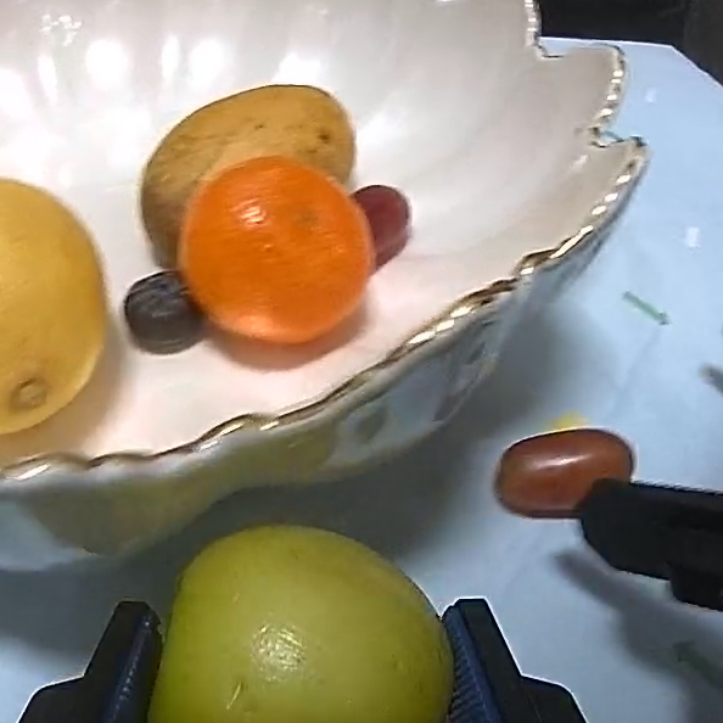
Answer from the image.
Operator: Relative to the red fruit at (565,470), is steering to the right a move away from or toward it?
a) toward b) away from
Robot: a)
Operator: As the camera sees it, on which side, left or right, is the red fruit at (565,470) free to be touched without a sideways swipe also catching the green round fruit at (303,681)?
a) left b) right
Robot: b)
